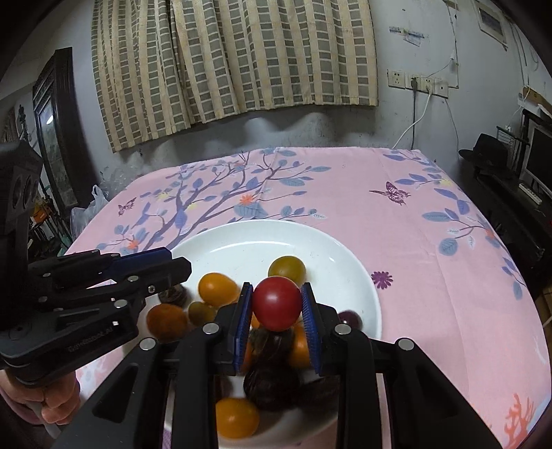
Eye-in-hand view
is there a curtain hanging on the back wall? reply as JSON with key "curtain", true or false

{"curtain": true}

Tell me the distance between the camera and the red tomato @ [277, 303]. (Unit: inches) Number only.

4.2

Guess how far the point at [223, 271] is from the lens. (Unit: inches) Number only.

9.9

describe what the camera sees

A black gripper holds a shiny dark red round item over a white plate piled with orange, olive and dark round produce, in a room with a checked curtain at the back.

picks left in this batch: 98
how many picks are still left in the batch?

There are 98 picks left in the batch.

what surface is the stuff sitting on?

It's on a table covered with a pink cloth patterned with branches, leaves and butterflies.

